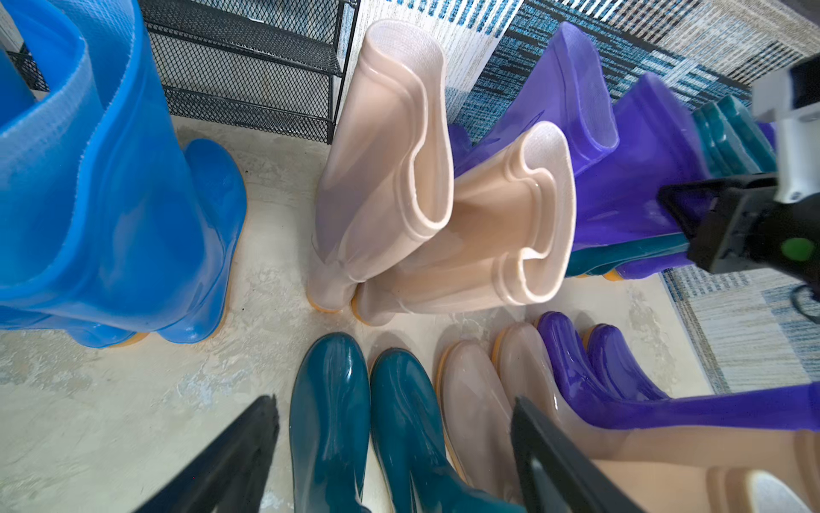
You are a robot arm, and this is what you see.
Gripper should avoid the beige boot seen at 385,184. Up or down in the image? down
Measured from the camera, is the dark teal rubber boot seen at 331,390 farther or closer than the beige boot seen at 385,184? farther
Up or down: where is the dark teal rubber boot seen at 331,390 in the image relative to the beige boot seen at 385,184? down
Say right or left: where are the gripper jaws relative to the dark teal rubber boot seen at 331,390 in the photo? right
